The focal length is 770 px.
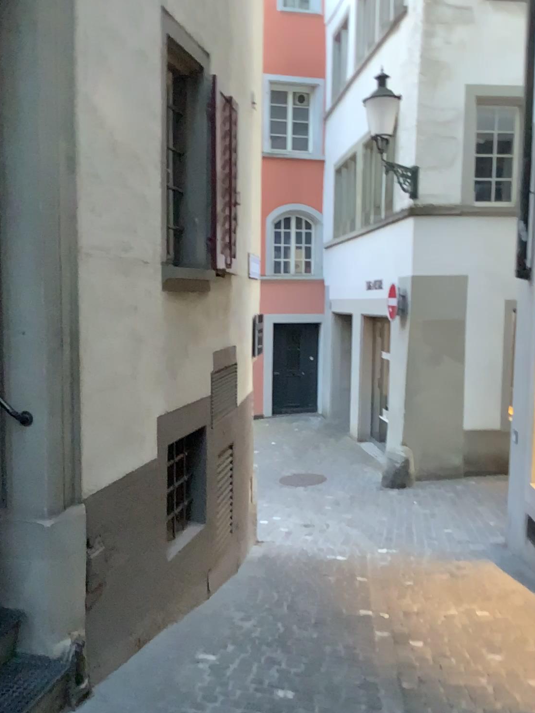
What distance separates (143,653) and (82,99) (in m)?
2.69

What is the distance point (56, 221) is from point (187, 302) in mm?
1842

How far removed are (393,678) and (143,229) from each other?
2.64m

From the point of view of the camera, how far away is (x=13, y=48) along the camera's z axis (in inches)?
117

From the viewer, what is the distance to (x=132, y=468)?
3.89 meters

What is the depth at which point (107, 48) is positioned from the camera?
11.1 feet

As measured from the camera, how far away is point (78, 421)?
3.24m

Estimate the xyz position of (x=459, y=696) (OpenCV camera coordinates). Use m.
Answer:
(0.93, 1.65, 3.71)

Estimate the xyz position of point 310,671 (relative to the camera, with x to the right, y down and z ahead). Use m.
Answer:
(0.22, 1.62, 3.92)

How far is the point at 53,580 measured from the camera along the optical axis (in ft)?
10.2

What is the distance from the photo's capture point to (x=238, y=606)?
16.2ft

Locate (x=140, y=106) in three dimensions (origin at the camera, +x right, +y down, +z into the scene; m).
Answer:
(-0.65, -1.27, 3.89)

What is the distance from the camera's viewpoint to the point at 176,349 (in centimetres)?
466

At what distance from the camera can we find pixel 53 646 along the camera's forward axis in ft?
10.3

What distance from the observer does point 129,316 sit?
146 inches
